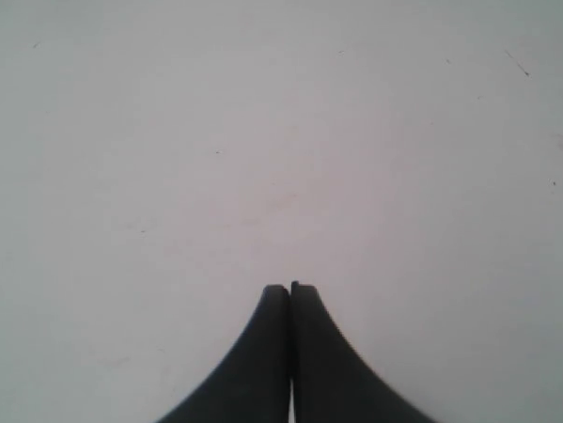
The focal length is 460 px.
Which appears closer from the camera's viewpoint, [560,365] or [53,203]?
[560,365]

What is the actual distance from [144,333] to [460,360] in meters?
0.145

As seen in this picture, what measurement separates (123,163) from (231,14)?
0.704ft

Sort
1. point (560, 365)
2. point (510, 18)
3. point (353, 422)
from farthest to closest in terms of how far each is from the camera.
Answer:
1. point (510, 18)
2. point (560, 365)
3. point (353, 422)

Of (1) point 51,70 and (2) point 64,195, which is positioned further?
(1) point 51,70

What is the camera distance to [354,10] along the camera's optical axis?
43.7 cm

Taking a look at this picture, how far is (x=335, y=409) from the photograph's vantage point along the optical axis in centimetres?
6.7

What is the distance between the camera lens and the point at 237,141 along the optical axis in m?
0.314

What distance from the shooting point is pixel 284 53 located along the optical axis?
0.389 m

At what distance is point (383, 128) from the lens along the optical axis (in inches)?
12.60

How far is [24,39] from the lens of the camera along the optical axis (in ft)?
1.343

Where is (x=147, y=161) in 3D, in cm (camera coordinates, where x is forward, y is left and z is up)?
(30.1, 8.8, 3.3)

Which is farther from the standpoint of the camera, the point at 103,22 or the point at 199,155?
the point at 103,22

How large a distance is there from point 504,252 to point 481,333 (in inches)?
2.07

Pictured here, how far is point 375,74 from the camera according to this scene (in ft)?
1.196

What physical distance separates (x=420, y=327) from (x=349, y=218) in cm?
7.3

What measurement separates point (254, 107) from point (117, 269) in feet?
0.513

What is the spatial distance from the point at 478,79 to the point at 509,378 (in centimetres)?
23.7

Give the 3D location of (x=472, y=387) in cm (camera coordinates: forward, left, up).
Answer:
(20.3, -8.2, -7.5)

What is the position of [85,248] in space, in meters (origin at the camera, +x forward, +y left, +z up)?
(0.256, 0.107, -0.020)

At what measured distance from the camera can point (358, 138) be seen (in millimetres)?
313

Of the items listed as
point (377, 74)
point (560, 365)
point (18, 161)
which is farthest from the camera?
point (377, 74)

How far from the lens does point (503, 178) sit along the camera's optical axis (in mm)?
286
